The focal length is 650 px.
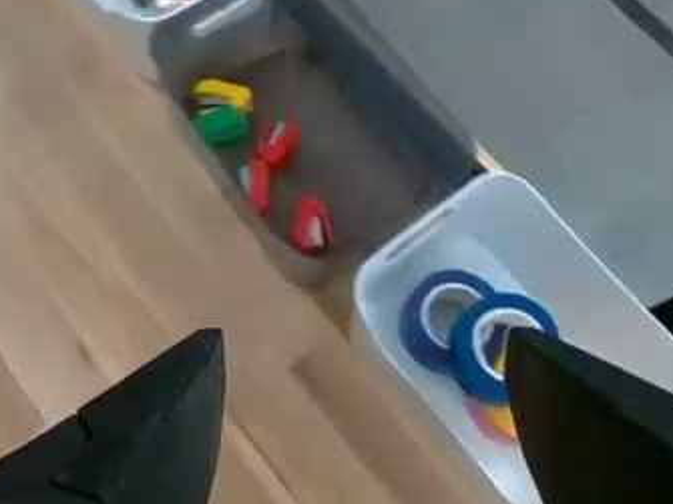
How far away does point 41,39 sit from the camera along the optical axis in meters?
0.48

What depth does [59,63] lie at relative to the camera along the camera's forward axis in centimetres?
47.2

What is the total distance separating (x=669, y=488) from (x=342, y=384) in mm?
363

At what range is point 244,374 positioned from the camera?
41.5 cm

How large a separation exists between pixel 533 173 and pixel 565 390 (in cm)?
157.1

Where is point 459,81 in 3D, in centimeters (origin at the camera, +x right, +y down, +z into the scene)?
(30.9, -43.3, 164.3)

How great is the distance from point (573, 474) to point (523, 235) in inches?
13.94

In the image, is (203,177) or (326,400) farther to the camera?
(203,177)

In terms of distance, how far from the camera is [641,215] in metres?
1.59

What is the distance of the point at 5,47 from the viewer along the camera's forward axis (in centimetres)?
47.0

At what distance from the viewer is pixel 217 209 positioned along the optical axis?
452 mm

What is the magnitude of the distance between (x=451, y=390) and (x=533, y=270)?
3.85 inches

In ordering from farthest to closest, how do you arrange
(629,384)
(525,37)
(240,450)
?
(525,37) > (240,450) > (629,384)

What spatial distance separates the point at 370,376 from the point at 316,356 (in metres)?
0.04

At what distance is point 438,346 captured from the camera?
399mm

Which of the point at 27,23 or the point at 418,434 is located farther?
the point at 27,23

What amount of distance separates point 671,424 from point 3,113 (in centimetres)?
48.4

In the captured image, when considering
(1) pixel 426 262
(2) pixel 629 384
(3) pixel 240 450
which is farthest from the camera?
(1) pixel 426 262

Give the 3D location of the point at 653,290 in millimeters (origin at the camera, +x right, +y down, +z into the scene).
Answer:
(732, 87, 1518)

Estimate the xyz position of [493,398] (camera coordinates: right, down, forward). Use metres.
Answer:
(0.093, 0.087, 0.389)

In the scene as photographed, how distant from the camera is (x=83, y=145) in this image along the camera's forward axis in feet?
1.48

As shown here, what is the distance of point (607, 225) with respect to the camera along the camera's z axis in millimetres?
1561
